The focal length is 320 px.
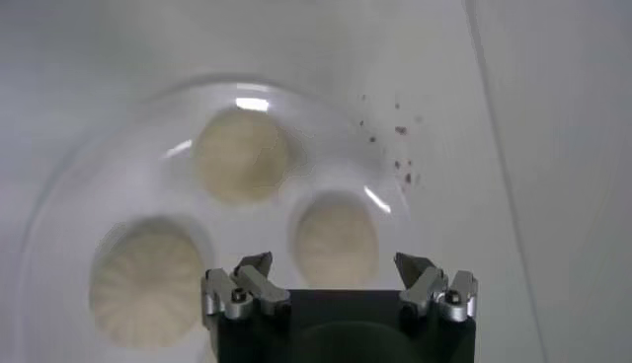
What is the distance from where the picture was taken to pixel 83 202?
0.786ft

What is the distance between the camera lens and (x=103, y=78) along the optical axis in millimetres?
266

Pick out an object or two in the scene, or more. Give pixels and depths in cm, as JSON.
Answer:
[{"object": "plate", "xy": [118, 186], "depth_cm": 25.2}]

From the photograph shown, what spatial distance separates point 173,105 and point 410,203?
9.39 inches

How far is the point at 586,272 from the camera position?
0.410 m

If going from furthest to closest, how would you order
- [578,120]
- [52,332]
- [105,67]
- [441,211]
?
[578,120] > [441,211] > [105,67] > [52,332]

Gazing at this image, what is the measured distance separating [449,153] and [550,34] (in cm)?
25.5

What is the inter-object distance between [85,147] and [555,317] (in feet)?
1.708

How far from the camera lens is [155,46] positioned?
0.925 ft

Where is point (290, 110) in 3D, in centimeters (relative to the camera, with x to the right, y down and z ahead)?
(-2.7, -6.7, 30.1)

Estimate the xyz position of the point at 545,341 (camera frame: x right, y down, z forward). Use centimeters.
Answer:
(27.0, 19.0, 38.4)

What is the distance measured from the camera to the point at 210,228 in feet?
0.907

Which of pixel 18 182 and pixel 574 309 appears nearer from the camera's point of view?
pixel 18 182

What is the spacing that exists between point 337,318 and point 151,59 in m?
0.265

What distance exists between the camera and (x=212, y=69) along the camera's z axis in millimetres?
295

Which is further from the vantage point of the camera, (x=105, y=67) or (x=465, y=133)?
(x=465, y=133)

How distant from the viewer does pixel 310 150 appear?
1.014ft

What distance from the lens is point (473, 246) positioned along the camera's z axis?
0.370 metres
